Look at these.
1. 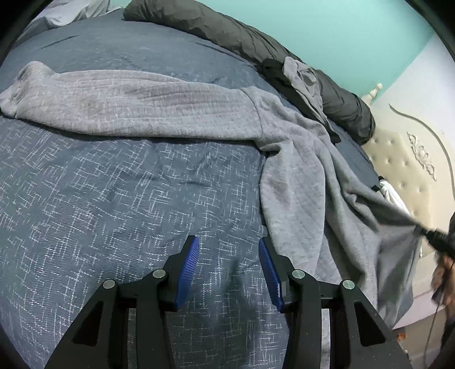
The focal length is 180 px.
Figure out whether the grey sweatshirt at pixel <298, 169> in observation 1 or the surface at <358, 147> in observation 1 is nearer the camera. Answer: The grey sweatshirt at pixel <298, 169> in observation 1.
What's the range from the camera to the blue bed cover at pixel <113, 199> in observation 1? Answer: 13.1 cm.
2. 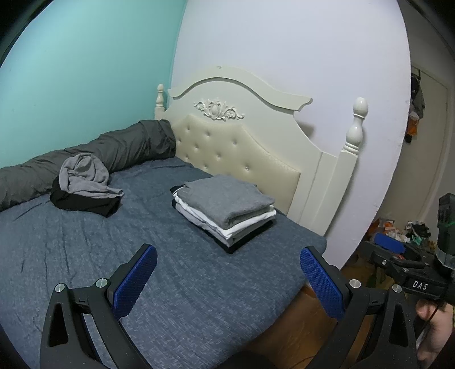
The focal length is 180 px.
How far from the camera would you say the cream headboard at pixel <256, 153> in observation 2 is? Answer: 78.5 cm.
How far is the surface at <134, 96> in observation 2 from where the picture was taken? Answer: 112.8 cm.
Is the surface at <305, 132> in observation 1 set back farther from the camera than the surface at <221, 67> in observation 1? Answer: No.
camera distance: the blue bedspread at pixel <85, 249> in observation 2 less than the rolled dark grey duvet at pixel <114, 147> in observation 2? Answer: Yes.
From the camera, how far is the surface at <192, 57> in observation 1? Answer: 39.4 cm.
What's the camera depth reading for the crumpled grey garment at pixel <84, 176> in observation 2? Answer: 75.6 cm.
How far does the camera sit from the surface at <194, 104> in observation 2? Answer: 98.5 cm.
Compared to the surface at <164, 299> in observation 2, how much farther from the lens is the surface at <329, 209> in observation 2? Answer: 22.6 cm.
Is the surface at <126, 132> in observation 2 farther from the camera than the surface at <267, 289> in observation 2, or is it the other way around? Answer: The surface at <126, 132> in observation 2.
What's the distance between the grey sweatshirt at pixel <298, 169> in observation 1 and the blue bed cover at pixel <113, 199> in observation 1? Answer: 28.0 cm.
